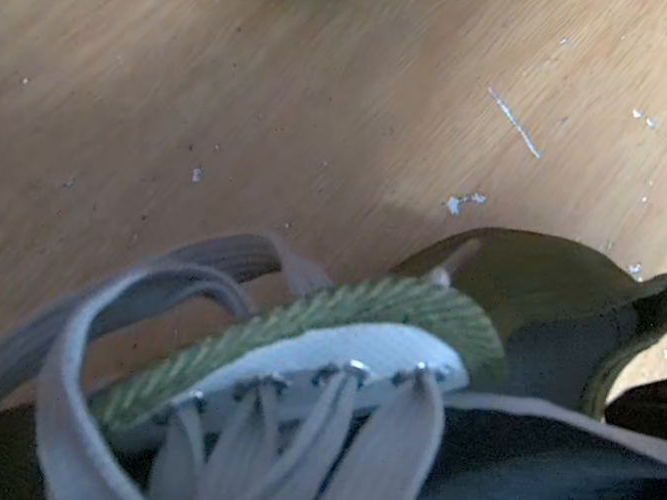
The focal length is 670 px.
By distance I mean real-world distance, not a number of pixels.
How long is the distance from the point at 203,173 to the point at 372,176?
60 millimetres

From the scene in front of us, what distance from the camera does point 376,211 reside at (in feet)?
0.769

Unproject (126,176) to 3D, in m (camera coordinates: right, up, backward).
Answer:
(-0.063, 0.020, -0.203)

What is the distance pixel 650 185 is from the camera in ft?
0.939

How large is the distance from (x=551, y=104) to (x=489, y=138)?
1.32 inches

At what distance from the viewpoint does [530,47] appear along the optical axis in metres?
0.272

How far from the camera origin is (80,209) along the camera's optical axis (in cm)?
19.7

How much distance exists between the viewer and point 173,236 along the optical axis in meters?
0.206

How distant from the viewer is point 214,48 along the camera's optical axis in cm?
22.0

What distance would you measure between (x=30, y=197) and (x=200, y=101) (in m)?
0.059

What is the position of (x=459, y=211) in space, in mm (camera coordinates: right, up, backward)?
(46, 12, -247)

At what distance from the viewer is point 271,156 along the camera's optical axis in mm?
222

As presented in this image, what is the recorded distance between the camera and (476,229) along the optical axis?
23.0 cm

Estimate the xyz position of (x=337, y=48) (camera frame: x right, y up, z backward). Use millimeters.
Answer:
(2, 65, -238)

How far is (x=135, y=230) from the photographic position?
0.664 ft

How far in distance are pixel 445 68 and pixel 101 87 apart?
123 mm
